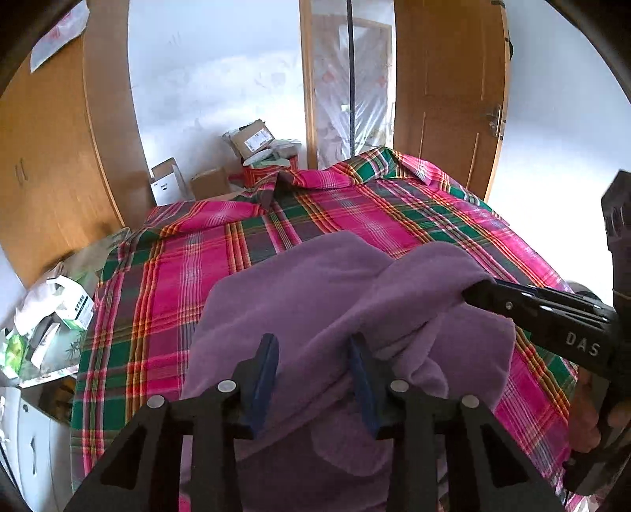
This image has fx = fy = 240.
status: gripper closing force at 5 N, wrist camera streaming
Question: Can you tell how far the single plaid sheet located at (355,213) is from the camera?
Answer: 0.400 m

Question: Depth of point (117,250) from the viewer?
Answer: 0.333 m

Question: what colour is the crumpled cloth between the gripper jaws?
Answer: It's a muted purple.

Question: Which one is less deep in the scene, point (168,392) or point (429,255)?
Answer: point (429,255)

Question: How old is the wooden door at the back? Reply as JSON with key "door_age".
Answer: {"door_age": "can't tell from the photo"}

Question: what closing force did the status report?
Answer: 5 N

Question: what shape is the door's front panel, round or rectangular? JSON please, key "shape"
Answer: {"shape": "rectangular"}

